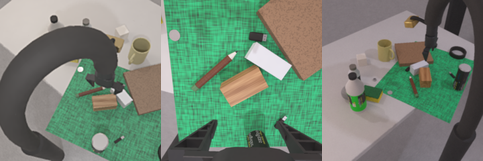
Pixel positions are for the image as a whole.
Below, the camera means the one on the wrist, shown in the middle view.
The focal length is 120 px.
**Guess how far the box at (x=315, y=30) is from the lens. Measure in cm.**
27.0 cm

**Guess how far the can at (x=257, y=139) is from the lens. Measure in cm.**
30.5 cm

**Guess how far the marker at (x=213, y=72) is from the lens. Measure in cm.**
28.1 cm

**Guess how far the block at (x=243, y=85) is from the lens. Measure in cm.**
26.2 cm

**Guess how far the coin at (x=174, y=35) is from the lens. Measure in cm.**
26.9 cm

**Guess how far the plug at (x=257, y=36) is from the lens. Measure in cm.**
27.7 cm

